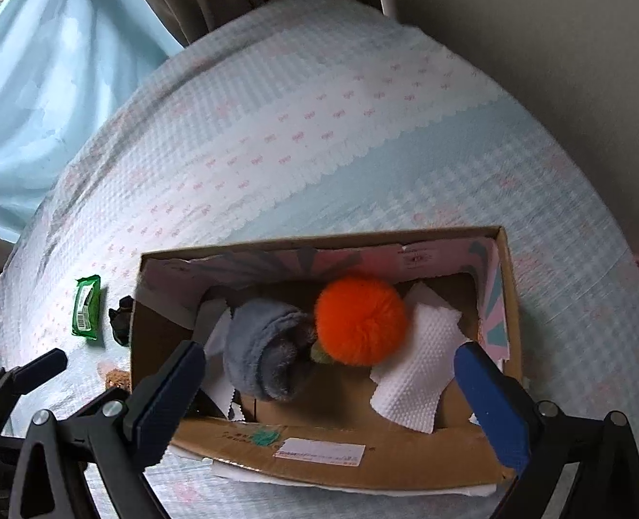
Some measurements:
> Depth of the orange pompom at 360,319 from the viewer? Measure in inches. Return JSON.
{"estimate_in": 8.1}
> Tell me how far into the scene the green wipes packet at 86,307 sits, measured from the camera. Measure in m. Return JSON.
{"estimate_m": 0.370}
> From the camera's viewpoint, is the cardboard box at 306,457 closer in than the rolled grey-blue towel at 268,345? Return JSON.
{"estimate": true}
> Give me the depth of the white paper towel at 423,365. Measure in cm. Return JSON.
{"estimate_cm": 20.9}
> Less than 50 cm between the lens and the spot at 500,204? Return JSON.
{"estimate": true}
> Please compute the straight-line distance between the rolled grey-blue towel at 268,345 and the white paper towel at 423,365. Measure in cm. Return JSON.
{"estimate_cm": 12.0}
